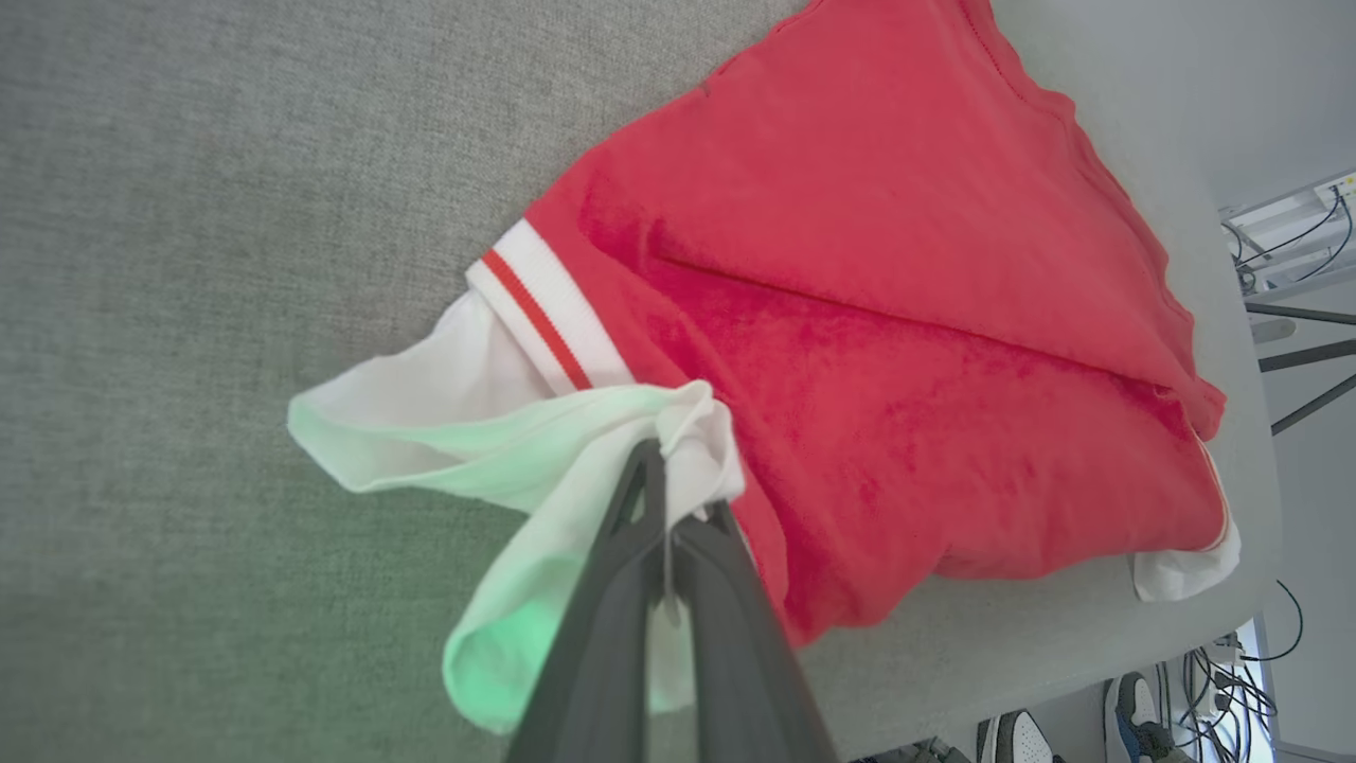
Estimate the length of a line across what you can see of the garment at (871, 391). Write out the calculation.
Actual size ≈ 19.7 cm
Opposite edges: (678, 99), (995, 577)
Size in the image = √((995 − 678)² + (577 − 99)²) = 574 px
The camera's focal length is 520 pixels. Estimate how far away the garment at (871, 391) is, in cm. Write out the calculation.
Depth = focal length × actual size ÷ size in the image = 520 × 19.7 ÷ 574 = 17.8 cm
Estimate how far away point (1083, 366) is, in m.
0.23
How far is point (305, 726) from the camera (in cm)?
11.1
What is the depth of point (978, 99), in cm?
22.5
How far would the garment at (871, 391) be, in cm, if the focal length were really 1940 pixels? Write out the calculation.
Depth = focal length × actual size ÷ size in the image = 1940 × 19.7 ÷ 574 = 66.6 cm
